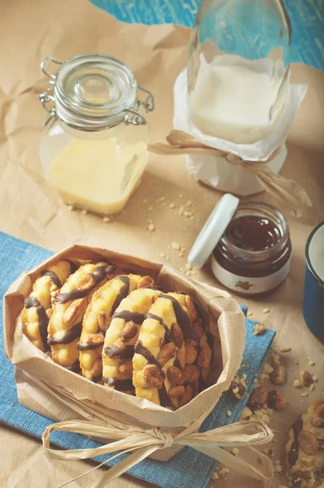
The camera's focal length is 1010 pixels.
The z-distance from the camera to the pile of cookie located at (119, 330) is 59 cm.
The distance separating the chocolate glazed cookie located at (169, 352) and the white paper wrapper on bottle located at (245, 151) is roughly 22 cm.
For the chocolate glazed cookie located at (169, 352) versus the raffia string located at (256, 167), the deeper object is the raffia string.
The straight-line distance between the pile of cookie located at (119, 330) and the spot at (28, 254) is 16 cm.
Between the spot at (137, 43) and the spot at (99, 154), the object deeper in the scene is the spot at (137, 43).
